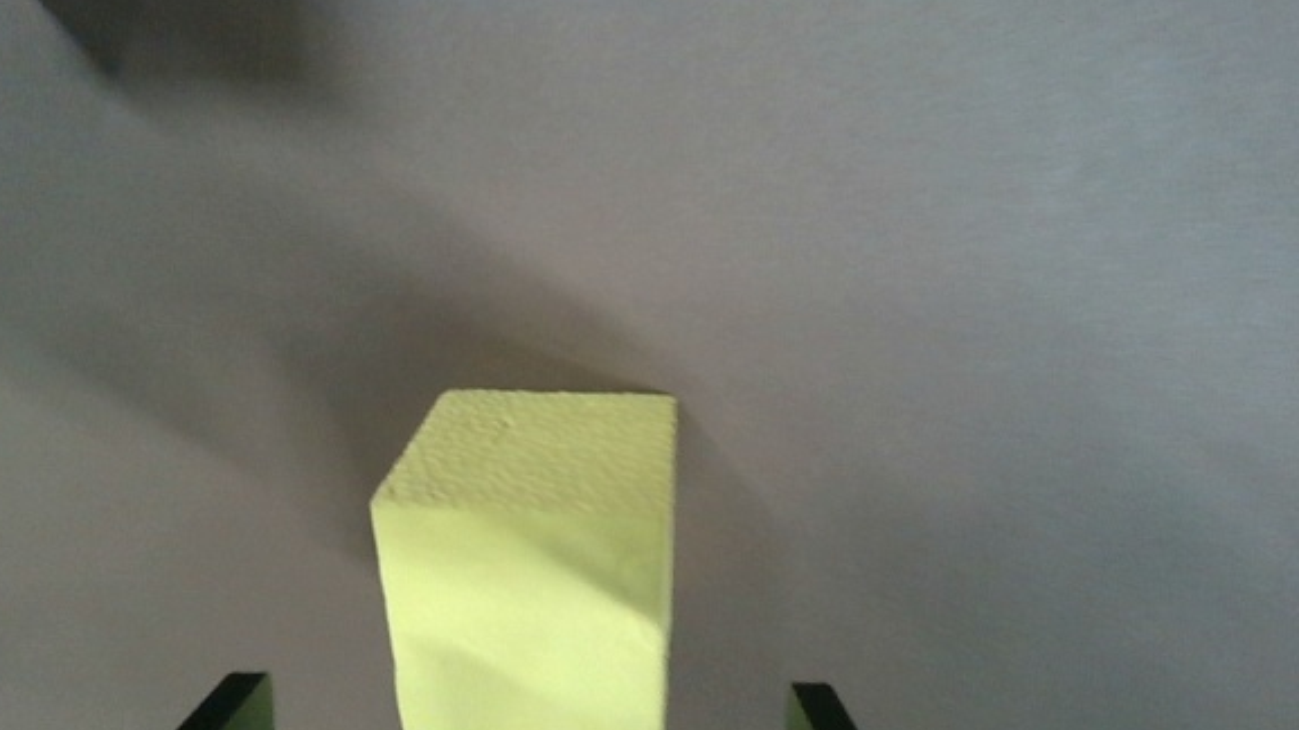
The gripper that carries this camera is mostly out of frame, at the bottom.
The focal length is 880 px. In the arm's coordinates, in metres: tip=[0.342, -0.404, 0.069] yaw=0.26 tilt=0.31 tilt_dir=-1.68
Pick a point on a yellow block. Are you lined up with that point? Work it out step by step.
Yellow block: at (527, 571)
Going straight down, the gripper lands at: (546, 659)
Offset right in the image ≈ -0.003 m
Offset up in the image ≈ 0.021 m
Image right, in the arm's axes = (cos(yaw), sin(yaw)) = (cos(0.26), sin(0.26)) = (0.966, 0.257)
Image up, in the arm's axes = (-sin(yaw), cos(yaw)) = (-0.257, 0.966)
Move = offset right × image right + offset up × image up = -0.003 × (0.966, 0.257) + 0.021 × (-0.257, 0.966) = (-0.008, 0.020) m
Goal = tip + move = (0.342, -0.404) + (-0.008, 0.020) = (0.334, -0.384) m
Distance to move = √((-0.008)² + 0.020²) = 0.022 m
Lined up (within 0.02 m)? 0.022 ≥ 0.02, so no
